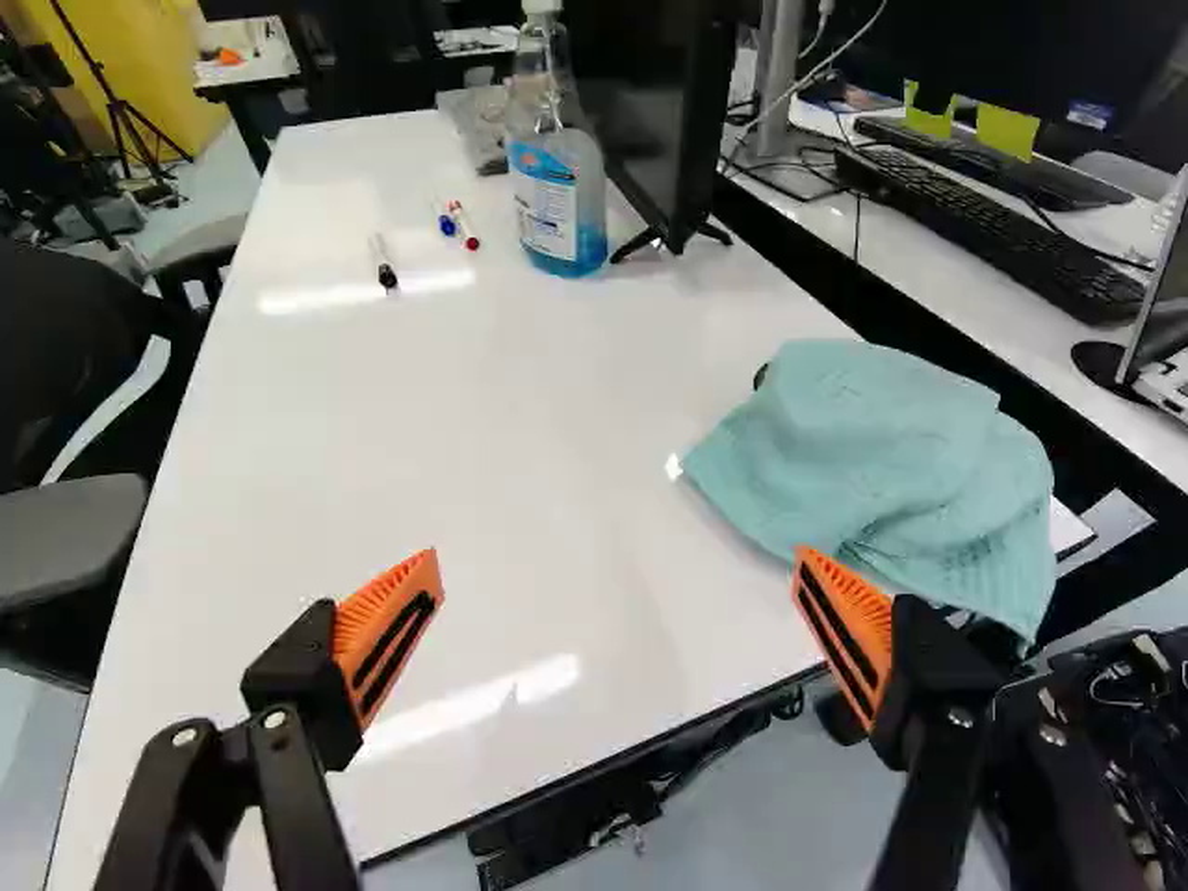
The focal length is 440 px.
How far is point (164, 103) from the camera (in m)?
2.80
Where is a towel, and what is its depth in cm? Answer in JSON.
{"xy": [867, 455], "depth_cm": 27.1}
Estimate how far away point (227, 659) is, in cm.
23.9
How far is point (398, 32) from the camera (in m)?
1.02
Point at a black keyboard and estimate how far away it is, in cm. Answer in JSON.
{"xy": [1042, 180], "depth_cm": 64.3}
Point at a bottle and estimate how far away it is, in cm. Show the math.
Pixel: (554, 158)
Edge pixels: (505, 144), (586, 133)
Span in pixels = √((586 - 505)² + (144 - 133)²) = 82 px
Actual span ≈ 8.1 cm
Distance from the camera = focal length · actual span / span in pixels = 440 · 8.1 / 82 = 43.5 cm
